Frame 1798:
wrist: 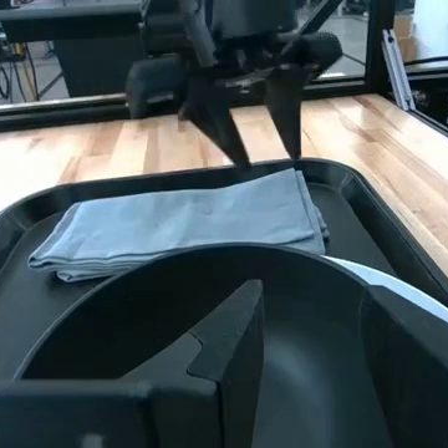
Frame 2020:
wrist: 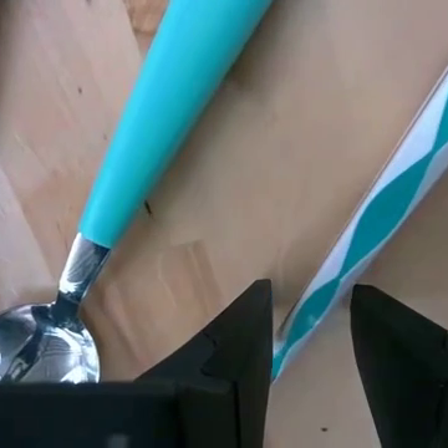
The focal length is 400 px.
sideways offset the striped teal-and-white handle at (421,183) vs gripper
2.4 cm right, approximately.
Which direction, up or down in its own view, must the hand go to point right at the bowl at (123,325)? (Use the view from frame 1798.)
Down from the camera's view.
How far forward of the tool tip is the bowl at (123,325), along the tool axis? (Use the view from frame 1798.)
Estimated 8.4 cm.
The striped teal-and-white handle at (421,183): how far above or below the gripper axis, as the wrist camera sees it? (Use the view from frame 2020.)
Nudge it 3.3 cm up.
